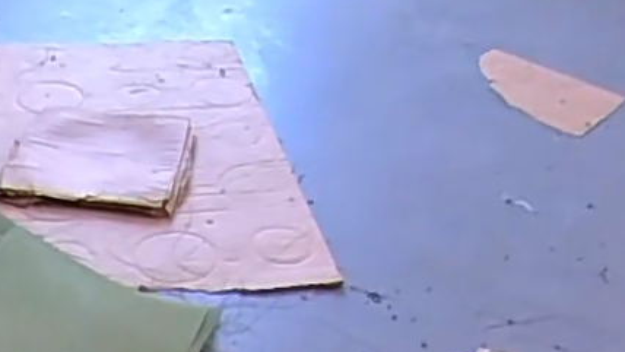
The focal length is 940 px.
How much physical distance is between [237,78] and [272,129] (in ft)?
0.745

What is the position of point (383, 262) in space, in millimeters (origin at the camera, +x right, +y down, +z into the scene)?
(101, 124, 1361)

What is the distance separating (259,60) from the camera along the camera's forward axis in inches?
74.74

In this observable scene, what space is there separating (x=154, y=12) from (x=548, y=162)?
2.851 ft

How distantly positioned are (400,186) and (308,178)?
15.2cm

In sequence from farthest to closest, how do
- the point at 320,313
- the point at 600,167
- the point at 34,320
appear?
the point at 600,167
the point at 320,313
the point at 34,320

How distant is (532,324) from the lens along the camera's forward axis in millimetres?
1302

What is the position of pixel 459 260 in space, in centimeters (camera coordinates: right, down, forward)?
(21.3, 12.4, 138.4)

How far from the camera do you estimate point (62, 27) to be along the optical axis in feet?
6.356

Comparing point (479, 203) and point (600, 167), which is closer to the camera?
point (479, 203)

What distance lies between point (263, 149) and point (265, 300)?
0.373 meters

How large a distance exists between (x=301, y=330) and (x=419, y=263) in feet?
0.779

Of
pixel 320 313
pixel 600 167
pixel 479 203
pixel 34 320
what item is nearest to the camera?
pixel 34 320

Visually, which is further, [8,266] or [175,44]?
[175,44]

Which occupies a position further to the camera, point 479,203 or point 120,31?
point 120,31

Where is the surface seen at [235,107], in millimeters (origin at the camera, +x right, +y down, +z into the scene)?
(-140, -125, 1711)

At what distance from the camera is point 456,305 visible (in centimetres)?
131.0

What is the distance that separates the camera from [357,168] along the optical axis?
5.162ft

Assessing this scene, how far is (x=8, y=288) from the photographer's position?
1139 mm

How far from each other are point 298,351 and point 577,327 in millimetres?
396

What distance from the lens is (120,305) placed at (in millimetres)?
1191

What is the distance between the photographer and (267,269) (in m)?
1.312

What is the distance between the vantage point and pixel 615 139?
69.77 inches
